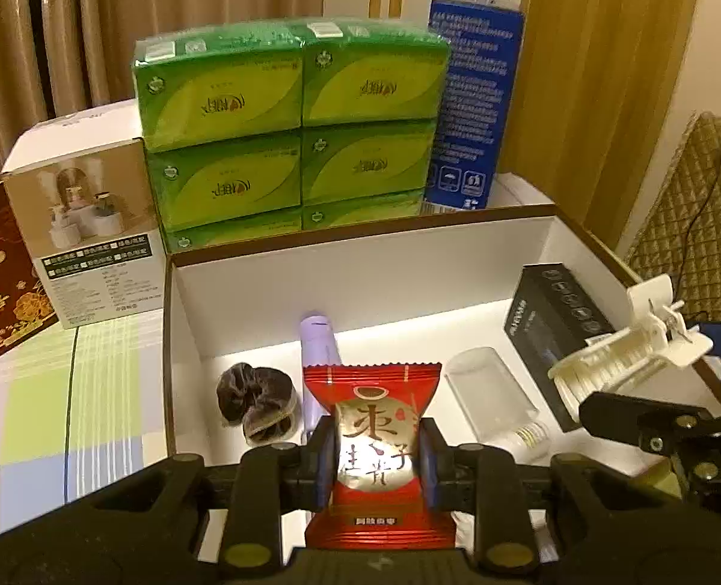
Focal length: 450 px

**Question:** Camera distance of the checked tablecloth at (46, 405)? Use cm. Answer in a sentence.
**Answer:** Measured from the camera, the checked tablecloth at (46, 405) is 32.0 centimetres away.

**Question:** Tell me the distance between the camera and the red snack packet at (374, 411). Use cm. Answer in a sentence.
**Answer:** The camera sees the red snack packet at (374, 411) at a depth of 14.4 centimetres.

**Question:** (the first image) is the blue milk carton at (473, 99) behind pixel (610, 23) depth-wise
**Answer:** no

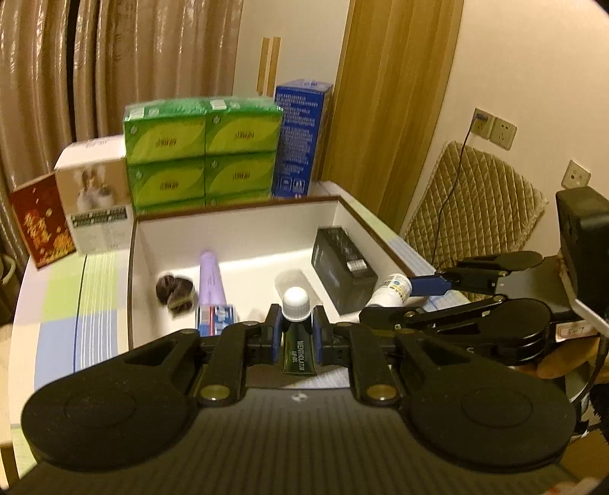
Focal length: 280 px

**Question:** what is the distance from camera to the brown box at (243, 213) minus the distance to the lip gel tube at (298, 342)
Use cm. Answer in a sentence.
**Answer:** The extra depth of the brown box at (243, 213) over the lip gel tube at (298, 342) is 30.0 centimetres.

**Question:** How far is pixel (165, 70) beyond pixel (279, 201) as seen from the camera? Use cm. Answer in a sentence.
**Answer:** From the camera, pixel (165, 70) is more distant than pixel (279, 201) by 56.2 centimetres.

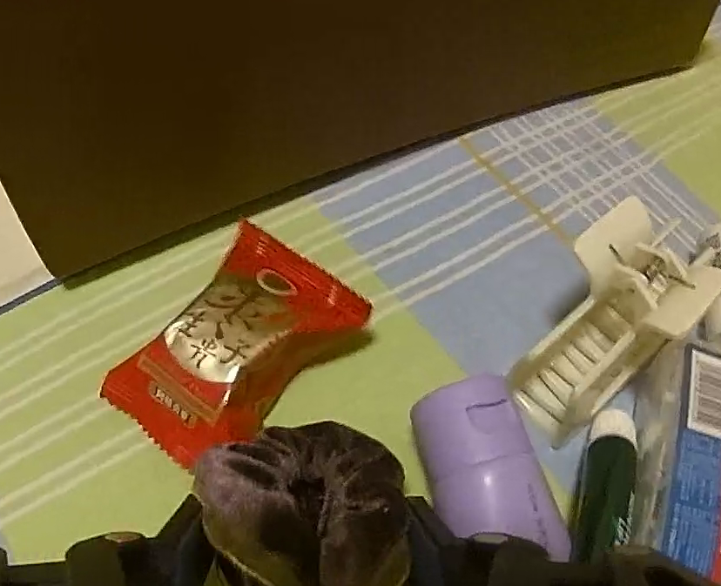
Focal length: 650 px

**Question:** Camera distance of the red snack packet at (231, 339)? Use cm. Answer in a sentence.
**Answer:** From the lens, the red snack packet at (231, 339) is about 17.4 centimetres away.

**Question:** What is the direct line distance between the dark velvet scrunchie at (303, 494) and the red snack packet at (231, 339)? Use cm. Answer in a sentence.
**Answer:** The vector from the dark velvet scrunchie at (303, 494) to the red snack packet at (231, 339) has a length of 5.8 centimetres.

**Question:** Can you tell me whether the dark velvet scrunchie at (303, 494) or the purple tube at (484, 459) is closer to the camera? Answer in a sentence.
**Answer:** In the comparison between the dark velvet scrunchie at (303, 494) and the purple tube at (484, 459), the closer to the camera is the dark velvet scrunchie.

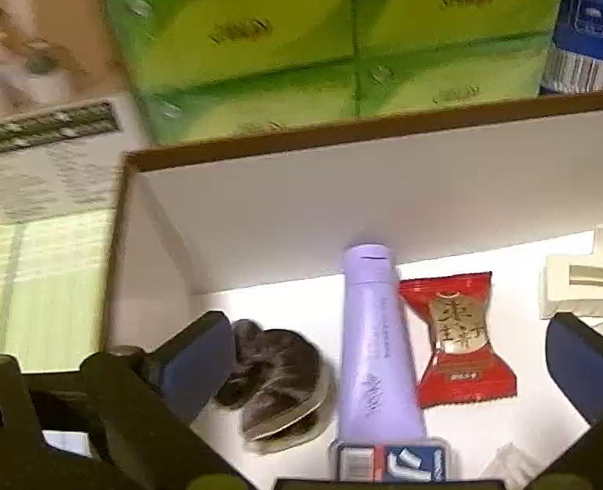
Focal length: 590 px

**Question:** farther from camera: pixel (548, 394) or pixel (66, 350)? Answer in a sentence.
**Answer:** Comparing pixel (548, 394) with pixel (66, 350), the object at greater depth is pixel (66, 350).

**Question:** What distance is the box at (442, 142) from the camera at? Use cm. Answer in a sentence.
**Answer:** The distance between the lens and the box at (442, 142) is 26.0 centimetres.

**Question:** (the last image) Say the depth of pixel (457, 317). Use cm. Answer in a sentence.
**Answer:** The estimated depth of pixel (457, 317) from the camera is 28.7 centimetres.

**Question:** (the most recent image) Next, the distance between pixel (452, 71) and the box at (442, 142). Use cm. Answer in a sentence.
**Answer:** The distance from pixel (452, 71) to the box at (442, 142) is 11.3 centimetres.

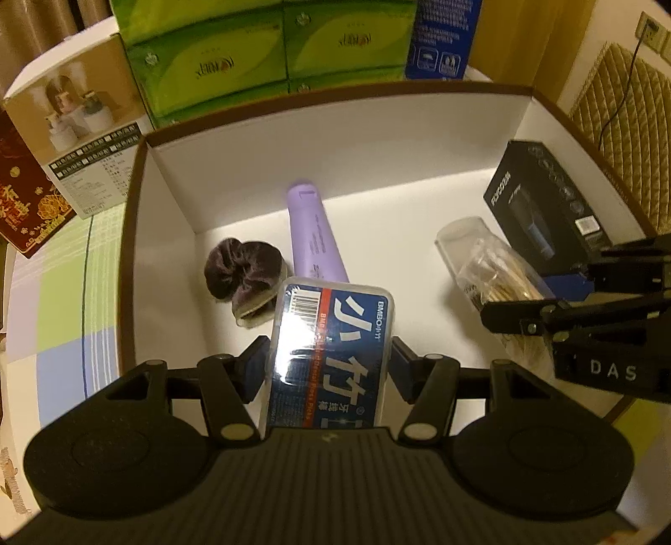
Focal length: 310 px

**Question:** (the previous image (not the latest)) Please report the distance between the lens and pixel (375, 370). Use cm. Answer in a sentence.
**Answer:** The z-distance from the camera to pixel (375, 370) is 28.3 centimetres.

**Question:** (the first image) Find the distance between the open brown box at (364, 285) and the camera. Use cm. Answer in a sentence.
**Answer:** The open brown box at (364, 285) sits 37.4 centimetres from the camera.

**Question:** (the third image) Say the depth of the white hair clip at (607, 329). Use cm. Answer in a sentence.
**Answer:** From the look of it, the white hair clip at (607, 329) is 17.4 centimetres from the camera.

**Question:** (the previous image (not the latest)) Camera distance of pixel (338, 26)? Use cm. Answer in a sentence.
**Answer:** From the look of it, pixel (338, 26) is 31.0 centimetres from the camera.

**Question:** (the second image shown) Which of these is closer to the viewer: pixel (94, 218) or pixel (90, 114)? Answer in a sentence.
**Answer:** When pixel (94, 218) and pixel (90, 114) are compared by distance to the camera, the closer is pixel (94, 218).

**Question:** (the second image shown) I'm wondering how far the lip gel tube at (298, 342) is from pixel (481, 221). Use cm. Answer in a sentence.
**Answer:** Taking depth into account, pixel (481, 221) and the lip gel tube at (298, 342) are 89.5 centimetres apart.

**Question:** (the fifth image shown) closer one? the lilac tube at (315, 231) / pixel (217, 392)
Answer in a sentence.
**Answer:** Of the lilac tube at (315, 231) and pixel (217, 392), the shallower in depth is pixel (217, 392).

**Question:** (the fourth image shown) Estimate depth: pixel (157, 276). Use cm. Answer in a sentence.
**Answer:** Looking through the camera, pixel (157, 276) is about 27.5 centimetres away.

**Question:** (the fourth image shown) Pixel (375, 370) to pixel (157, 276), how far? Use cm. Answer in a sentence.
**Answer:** As the crow flies, pixel (375, 370) to pixel (157, 276) is 11.4 centimetres.

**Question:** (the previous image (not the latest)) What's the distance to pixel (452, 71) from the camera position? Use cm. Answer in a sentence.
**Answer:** The distance between the lens and pixel (452, 71) is 34.9 centimetres.

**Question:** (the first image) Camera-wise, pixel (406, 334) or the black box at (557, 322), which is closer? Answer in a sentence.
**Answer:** Of pixel (406, 334) and the black box at (557, 322), the shallower in depth is the black box at (557, 322).

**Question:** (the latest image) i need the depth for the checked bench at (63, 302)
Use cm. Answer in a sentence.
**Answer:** From the look of it, the checked bench at (63, 302) is 22.7 centimetres from the camera.

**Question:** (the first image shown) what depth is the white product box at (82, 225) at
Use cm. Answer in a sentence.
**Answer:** The camera sees the white product box at (82, 225) at a depth of 33.0 centimetres.

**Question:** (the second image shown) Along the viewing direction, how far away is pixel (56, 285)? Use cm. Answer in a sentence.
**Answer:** Pixel (56, 285) sits 35.2 centimetres from the camera.

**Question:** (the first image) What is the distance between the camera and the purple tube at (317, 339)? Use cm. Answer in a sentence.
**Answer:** The purple tube at (317, 339) has a depth from the camera of 36.2 centimetres.

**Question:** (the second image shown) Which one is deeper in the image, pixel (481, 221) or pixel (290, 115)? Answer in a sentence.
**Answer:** Comparing how far pixel (290, 115) and pixel (481, 221) are from the camera, the farther is pixel (481, 221).

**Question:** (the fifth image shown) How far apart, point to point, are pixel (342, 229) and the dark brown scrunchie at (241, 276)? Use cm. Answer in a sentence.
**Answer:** Pixel (342, 229) and the dark brown scrunchie at (241, 276) are 10.0 centimetres apart.

